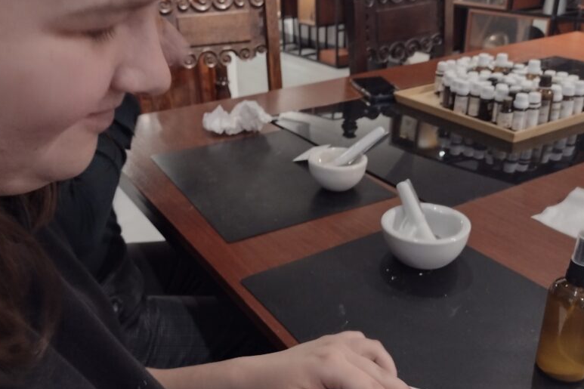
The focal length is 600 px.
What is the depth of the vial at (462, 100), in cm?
128.4
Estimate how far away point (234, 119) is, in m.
1.253
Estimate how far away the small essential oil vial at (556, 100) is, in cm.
122.4
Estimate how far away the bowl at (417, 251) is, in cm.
77.1
